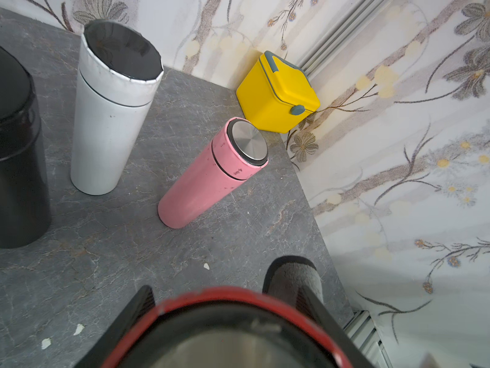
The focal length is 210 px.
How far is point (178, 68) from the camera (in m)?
0.587
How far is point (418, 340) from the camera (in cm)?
52.7
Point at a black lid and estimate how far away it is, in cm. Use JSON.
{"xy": [119, 46], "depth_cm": 16.8}
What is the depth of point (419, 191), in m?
0.521
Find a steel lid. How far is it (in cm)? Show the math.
Position in the image: (248, 141)
Edge pixels: (231, 121), (266, 162)
Apparent size = sqrt((266 - 231)**2 + (162 - 121)**2) = 54 px
True size ~ 5.7 cm
Distance from the camera = focal length * true size / apparent size = 210 * 5.7 / 54 = 22.2 cm
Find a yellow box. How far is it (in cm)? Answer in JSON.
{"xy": [276, 96], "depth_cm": 56.2}
